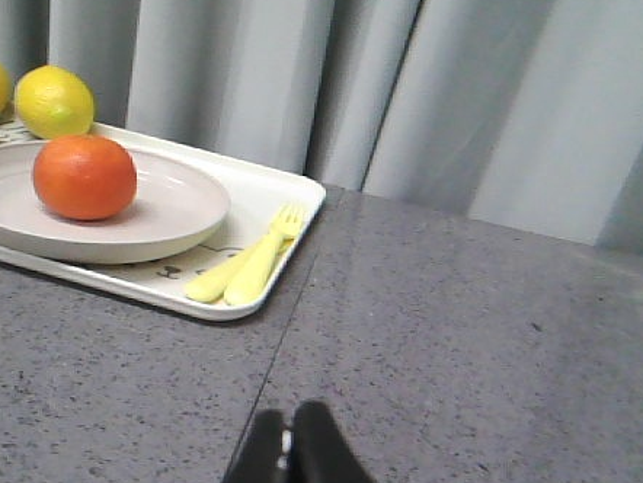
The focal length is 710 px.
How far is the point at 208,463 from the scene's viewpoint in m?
0.32

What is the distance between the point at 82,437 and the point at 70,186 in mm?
216

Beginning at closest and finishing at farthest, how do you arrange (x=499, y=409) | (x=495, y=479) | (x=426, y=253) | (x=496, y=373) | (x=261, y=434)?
(x=261, y=434)
(x=495, y=479)
(x=499, y=409)
(x=496, y=373)
(x=426, y=253)

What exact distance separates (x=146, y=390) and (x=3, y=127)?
1.344 feet

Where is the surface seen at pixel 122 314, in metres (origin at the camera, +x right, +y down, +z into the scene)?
(-0.119, 0.044, 0.422)

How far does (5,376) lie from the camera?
1.149 feet

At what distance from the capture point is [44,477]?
296mm

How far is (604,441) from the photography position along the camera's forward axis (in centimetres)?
39.5

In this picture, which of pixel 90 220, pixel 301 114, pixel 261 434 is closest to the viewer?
pixel 261 434

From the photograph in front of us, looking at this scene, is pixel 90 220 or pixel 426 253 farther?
pixel 426 253

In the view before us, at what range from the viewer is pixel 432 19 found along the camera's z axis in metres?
0.60

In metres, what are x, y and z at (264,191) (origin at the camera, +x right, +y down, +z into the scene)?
(-0.053, -0.046, 0.655)

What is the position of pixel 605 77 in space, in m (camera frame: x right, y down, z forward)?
(0.234, -0.135, 0.607)

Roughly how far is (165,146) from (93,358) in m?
0.35

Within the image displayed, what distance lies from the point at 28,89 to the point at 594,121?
48.9 cm

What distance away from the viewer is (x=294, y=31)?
62.4 cm

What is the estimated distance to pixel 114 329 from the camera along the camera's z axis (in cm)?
40.5

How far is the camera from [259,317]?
44.8 cm

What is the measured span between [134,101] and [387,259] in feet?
1.00

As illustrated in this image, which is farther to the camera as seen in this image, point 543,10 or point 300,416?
point 543,10

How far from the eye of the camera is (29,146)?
57.6cm

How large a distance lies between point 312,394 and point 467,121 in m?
0.35
